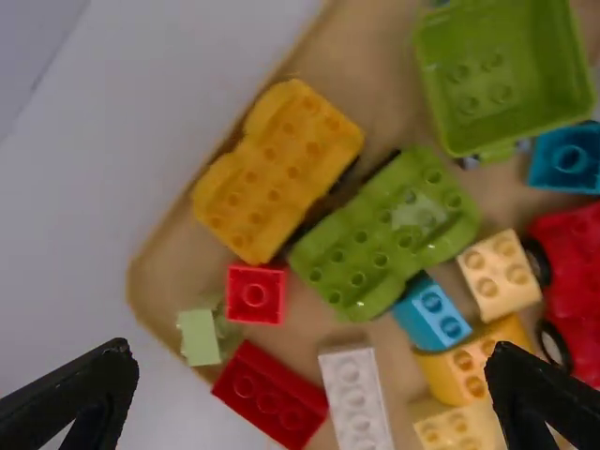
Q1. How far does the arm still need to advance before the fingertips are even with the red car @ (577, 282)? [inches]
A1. Approx. 3.3 in

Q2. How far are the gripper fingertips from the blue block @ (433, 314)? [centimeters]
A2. Approx. 11.9 cm

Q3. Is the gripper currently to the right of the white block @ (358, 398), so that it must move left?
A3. Nope

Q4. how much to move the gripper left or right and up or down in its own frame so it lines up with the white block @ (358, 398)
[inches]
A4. 1.2 in to the right, 4.4 in down

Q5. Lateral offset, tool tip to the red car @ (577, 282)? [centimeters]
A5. 13.7 cm to the right

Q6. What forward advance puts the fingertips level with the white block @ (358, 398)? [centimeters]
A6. Approx. 7.9 cm

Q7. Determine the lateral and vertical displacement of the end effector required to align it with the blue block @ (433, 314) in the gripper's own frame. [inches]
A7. 2.6 in to the right, 2.1 in down

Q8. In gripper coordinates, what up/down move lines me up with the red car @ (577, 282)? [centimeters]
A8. 3.4 cm down

